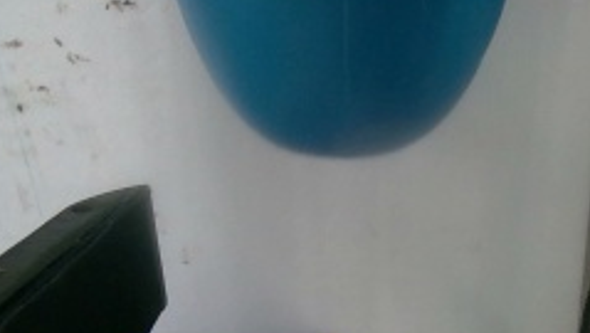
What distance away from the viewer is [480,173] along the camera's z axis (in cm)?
26.7

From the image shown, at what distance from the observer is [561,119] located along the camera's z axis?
0.831 feet

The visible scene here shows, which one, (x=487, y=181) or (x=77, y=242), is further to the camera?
(x=487, y=181)

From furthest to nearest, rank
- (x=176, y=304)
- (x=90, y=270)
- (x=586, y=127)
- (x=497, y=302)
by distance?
(x=176, y=304) > (x=497, y=302) > (x=586, y=127) > (x=90, y=270)

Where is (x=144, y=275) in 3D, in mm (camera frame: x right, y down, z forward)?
(-25, 18, 93)

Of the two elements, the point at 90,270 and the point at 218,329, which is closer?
the point at 90,270

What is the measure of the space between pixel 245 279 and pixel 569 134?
0.190 m

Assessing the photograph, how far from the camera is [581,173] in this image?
25.9 centimetres

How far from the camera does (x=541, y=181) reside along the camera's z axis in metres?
0.264

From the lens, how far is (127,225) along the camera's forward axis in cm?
8.8

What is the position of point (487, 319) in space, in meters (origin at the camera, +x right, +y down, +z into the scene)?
(0.110, 0.088, 0.291)

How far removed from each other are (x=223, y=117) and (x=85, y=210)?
0.192 m

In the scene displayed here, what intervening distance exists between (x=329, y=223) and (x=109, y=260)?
21.0 centimetres

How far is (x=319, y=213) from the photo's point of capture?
287 millimetres

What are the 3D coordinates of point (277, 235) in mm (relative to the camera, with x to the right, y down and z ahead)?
(-8, 38, 294)

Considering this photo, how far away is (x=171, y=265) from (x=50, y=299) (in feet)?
0.804

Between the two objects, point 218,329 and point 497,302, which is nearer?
point 497,302

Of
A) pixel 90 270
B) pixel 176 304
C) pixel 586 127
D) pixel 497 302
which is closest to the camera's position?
pixel 90 270

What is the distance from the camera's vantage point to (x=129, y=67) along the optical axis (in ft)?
0.913

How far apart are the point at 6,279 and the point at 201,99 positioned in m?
0.213

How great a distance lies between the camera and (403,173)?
273 millimetres

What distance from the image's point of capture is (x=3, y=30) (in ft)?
0.926

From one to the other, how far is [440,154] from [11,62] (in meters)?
0.219
